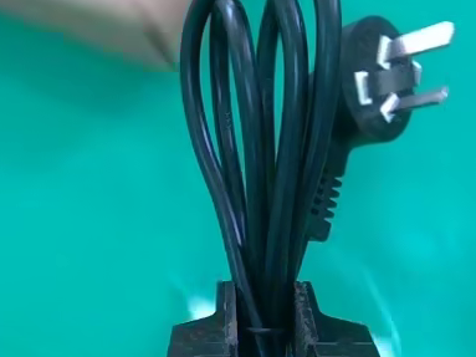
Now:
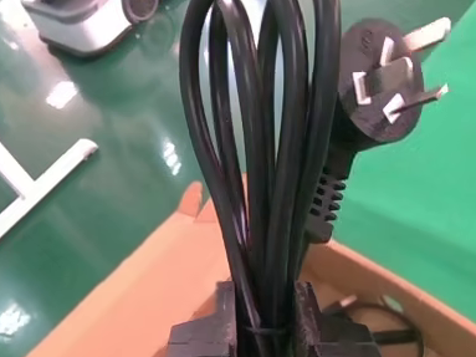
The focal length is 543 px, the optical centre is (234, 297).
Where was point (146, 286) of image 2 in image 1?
out of view
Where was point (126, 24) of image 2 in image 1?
out of view
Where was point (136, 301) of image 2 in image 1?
out of view
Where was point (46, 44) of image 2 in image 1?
out of view
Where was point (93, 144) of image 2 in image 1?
out of view
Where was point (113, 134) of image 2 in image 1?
out of view
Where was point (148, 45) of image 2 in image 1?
out of view
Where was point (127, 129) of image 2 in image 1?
out of view
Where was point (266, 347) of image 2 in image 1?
moved
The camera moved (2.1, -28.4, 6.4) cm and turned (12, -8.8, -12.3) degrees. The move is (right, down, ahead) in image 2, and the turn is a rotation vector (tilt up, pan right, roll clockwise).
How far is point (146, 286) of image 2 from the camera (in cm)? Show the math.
In image 1: out of view, so can't triangulate
Depth by eye ~ 46.0 cm
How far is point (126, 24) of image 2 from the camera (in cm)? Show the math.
In image 1: out of view, so can't triangulate
Depth by eye ~ 189.2 cm
